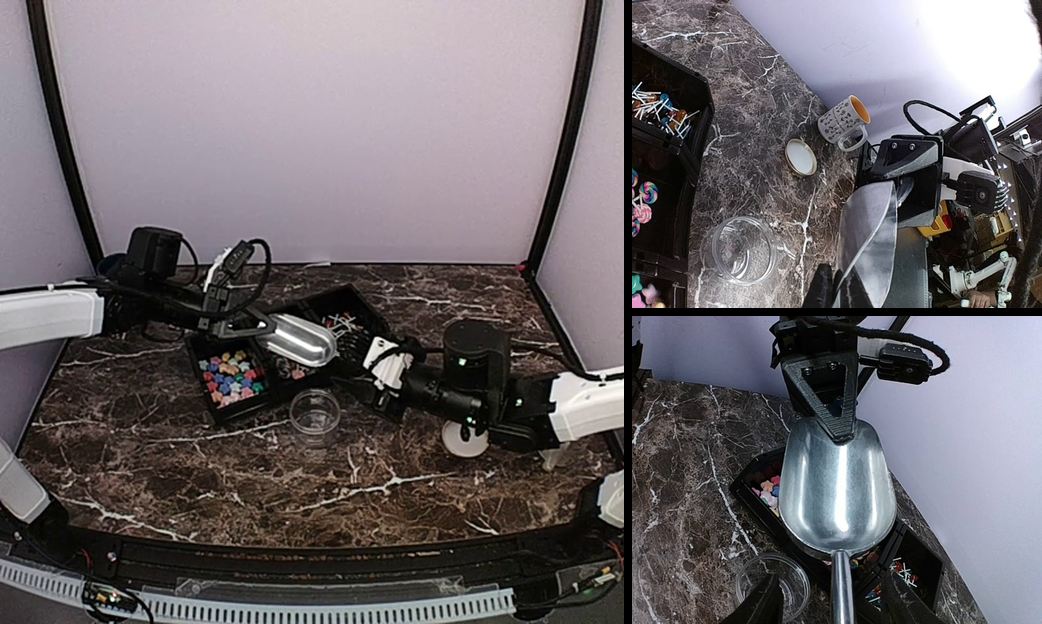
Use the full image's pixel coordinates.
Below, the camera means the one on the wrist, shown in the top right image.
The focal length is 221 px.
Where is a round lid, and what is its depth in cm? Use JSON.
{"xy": [801, 157], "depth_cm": 47.5}
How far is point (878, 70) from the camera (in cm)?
66.7
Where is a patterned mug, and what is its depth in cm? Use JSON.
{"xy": [842, 121], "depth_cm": 55.0}
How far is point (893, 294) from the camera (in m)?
0.492
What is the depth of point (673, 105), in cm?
27.0
